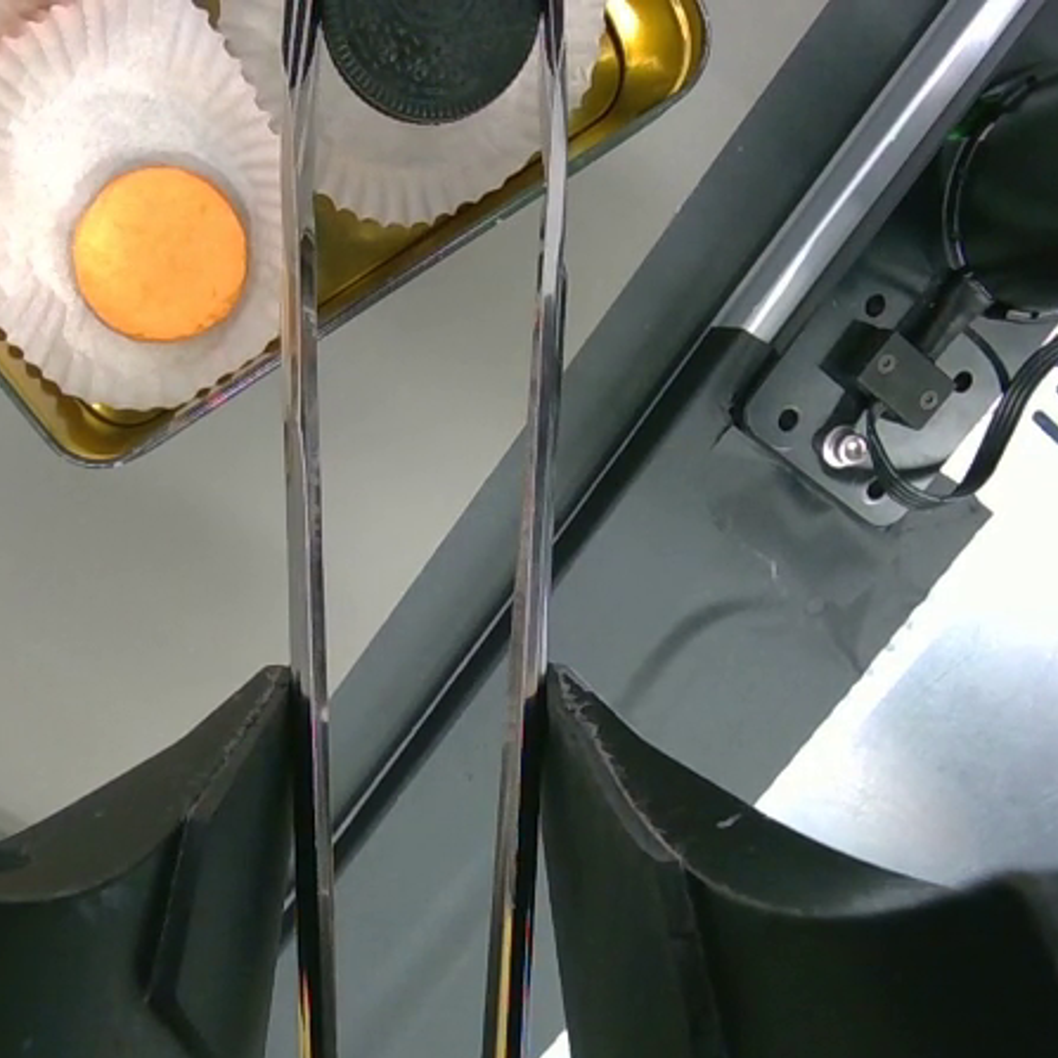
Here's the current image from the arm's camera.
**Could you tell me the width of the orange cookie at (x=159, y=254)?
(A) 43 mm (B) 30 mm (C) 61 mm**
A

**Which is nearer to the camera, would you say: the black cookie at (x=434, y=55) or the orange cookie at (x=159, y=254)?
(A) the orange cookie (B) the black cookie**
B

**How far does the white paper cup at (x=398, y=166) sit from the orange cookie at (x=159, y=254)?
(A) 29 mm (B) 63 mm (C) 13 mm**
B

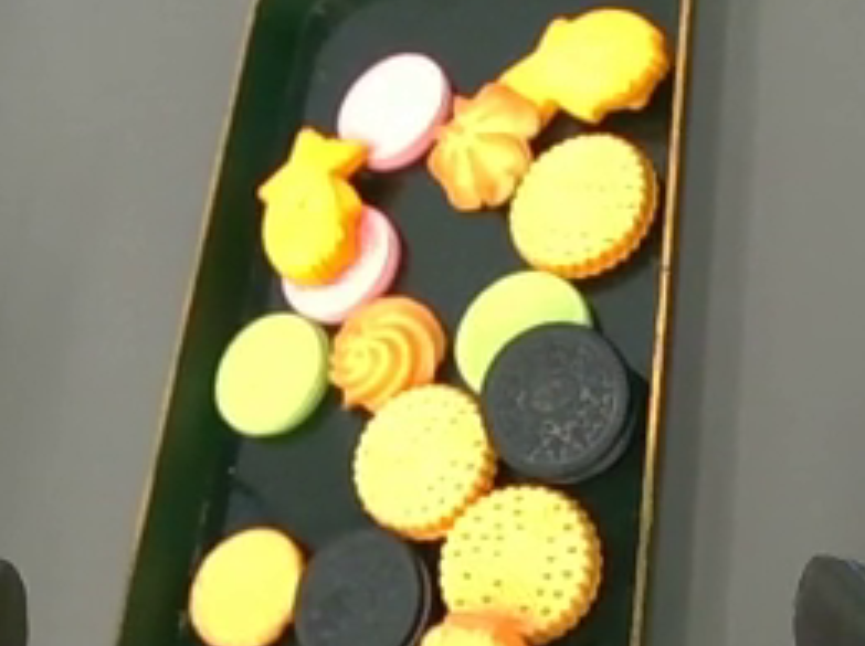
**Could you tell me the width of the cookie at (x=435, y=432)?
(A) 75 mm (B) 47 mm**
B

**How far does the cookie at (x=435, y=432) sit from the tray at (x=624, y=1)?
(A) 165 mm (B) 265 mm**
A

